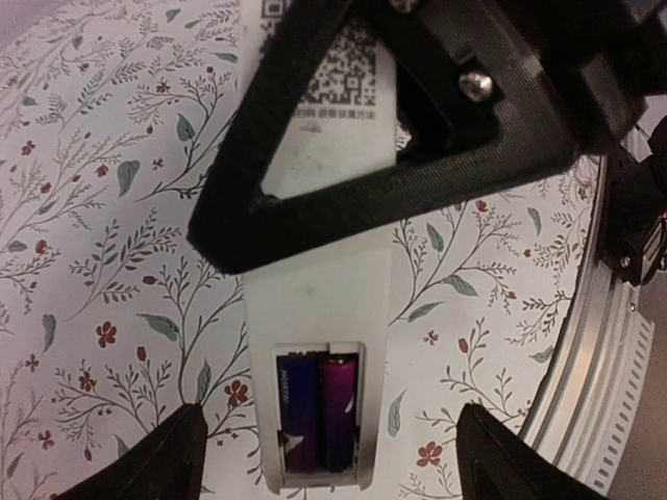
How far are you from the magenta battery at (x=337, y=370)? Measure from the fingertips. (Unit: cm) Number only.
2.1
